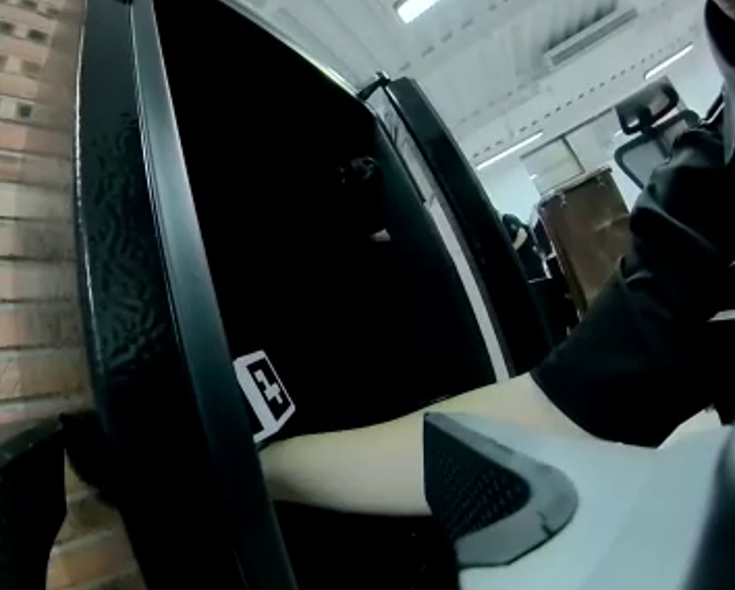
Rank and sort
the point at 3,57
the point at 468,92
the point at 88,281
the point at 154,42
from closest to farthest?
the point at 88,281 → the point at 154,42 → the point at 3,57 → the point at 468,92

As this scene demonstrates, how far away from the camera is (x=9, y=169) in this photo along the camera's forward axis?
215 mm

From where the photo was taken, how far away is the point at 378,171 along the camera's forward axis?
1.217ft

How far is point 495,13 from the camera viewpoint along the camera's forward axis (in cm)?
231.6

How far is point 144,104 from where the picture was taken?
0.07m

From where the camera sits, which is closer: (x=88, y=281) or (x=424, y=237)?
(x=88, y=281)

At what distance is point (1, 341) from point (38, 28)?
25.24 inches

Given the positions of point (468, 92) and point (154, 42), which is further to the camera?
point (468, 92)

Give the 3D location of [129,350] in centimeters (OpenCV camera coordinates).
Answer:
(-4.7, 1.3, 5.2)

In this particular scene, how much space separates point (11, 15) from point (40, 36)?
0.09 metres

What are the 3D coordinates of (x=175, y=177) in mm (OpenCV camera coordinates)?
(-52, -33, 72)

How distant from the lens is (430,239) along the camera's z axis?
36.5 cm

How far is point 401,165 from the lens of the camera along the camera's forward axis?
36.9cm

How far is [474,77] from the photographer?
10.318ft

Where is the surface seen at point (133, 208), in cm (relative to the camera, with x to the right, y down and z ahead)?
(-5.5, -2.1, 6.0)

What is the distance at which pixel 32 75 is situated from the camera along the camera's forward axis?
0.25 m

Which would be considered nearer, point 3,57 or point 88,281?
point 88,281

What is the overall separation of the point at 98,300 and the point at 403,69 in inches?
132.13

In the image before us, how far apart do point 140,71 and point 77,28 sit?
0.06 meters

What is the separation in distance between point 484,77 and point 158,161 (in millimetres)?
4177

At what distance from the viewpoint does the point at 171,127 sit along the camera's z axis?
76mm

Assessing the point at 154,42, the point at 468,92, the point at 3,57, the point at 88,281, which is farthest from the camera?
the point at 468,92

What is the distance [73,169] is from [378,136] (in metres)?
0.37
